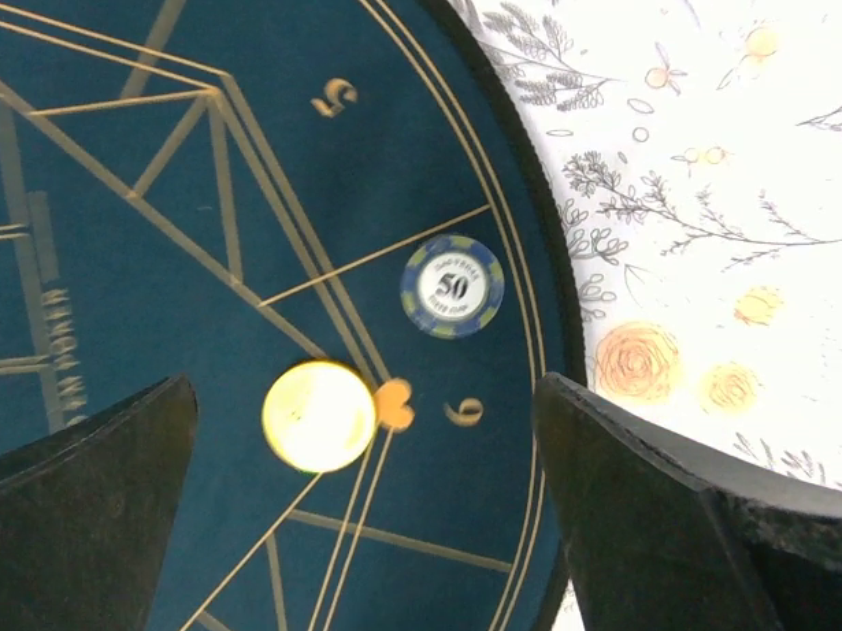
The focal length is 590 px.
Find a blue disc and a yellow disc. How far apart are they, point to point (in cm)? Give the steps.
Blue disc: pixel (455, 275), depth ≈ 23.4 cm
Yellow disc: pixel (318, 403), depth ≈ 26.7 cm
Difference across the image ≈ 7.9 cm
Depth difference = 26.7 - 23.4 = 3.3 cm
Straight-line distance = √(difference across the image² + depth difference²) = √(7.9² + 3.3²) = 8.6 cm
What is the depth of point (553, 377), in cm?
13.7
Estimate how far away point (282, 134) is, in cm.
25.5
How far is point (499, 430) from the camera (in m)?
0.27
